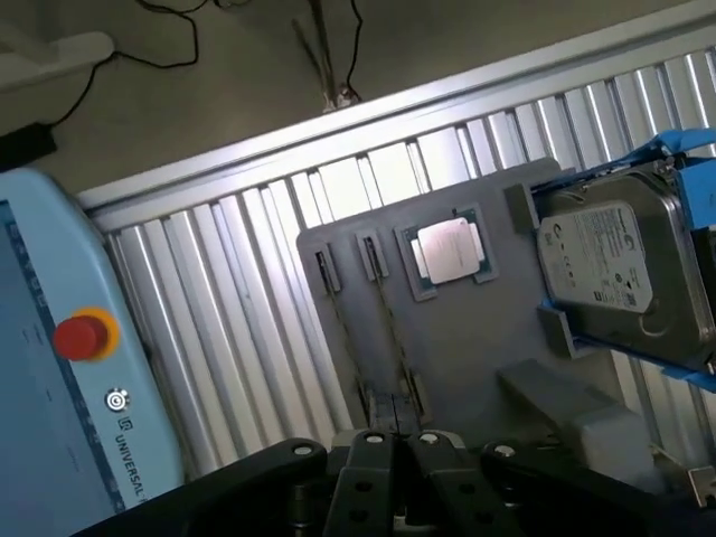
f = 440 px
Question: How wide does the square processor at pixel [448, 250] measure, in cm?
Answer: approximately 5.1 centimeters

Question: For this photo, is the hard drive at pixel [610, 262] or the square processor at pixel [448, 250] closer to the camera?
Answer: the hard drive

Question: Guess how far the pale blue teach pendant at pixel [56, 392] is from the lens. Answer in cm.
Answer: approximately 30.9 centimeters

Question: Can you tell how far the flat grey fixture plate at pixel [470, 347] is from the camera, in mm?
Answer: approximately 336 millimeters

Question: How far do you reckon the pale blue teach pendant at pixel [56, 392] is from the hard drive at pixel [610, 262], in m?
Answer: approximately 0.370 meters

